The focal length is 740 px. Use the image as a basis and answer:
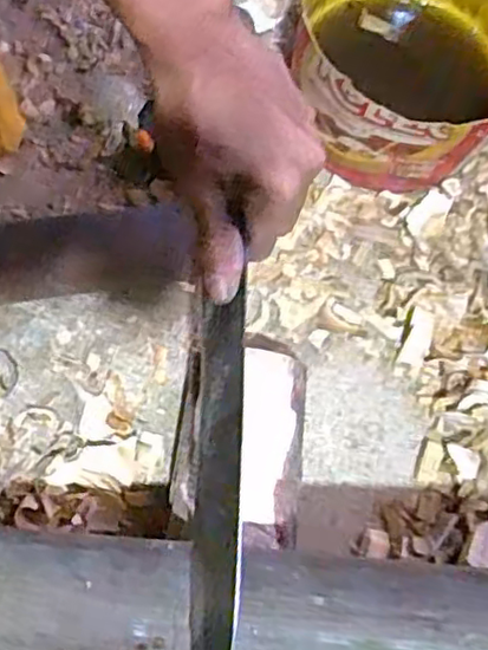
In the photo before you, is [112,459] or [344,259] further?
[344,259]

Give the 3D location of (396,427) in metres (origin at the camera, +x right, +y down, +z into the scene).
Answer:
(0.092, 0.061, 0.476)

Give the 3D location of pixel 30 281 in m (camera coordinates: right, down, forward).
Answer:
(-0.131, -0.027, 0.442)

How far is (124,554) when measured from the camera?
358 millimetres

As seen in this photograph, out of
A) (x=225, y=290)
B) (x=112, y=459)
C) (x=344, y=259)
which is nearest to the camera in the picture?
(x=225, y=290)

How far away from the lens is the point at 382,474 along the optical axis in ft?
1.543

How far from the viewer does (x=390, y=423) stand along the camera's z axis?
0.477 meters

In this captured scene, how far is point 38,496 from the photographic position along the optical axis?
0.443 m

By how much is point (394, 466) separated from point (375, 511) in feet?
0.096

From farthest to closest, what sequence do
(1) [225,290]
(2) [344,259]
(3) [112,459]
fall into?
(2) [344,259] > (3) [112,459] > (1) [225,290]

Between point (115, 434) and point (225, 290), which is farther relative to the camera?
point (115, 434)

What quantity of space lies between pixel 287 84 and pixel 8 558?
262mm

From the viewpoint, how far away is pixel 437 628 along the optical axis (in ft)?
1.096

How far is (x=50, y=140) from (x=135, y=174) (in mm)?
68

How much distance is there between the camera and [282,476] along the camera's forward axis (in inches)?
16.23

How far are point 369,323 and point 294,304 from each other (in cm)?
4.9

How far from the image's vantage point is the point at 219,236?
33.5cm

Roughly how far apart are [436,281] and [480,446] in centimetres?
10.5

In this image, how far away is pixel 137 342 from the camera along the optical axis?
47.8 centimetres

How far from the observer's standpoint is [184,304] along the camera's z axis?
486mm

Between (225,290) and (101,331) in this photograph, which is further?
(101,331)

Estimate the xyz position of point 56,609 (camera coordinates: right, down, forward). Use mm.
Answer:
(-87, 129, 346)

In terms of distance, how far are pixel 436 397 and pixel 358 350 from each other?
0.177 ft
